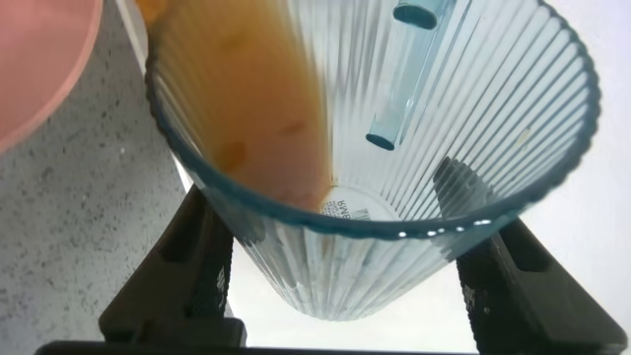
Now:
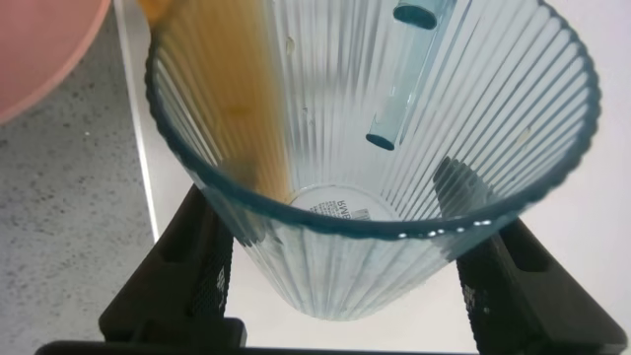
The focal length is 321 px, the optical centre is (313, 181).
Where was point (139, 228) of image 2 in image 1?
hidden
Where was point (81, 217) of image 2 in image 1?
[132, 231]
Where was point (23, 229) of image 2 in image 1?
[82, 249]
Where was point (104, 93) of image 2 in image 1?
[130, 108]
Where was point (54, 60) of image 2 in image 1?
[60, 69]
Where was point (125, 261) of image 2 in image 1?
hidden
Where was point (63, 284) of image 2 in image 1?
hidden
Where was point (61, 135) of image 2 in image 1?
[98, 155]
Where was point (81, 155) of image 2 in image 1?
[120, 171]
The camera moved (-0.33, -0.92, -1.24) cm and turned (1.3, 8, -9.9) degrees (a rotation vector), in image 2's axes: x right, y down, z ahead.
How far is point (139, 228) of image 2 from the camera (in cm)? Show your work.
Same point in image 1: hidden, so can't triangulate
Depth by eye ≈ 27.6 cm
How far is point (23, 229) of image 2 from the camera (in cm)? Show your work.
Same point in image 1: (82, 249)
Lens distortion: small
With the camera's turn undone = (82, 249) rotated by (-1.3, -8, 9.9) degrees = (-6, 215)
Disparity in x = -6 − 23 = -29 px
Pixels from centre = -6 − 313 = -319 px
Depth = (focal length × move right − pixels from centre × move ahead) / disparity = (321 × (-0.33) − (-319) × (-1.24)) / (-29) = (-105.93 − 395.56) / (-29) = -501.49 / (-29) = 17.3 cm
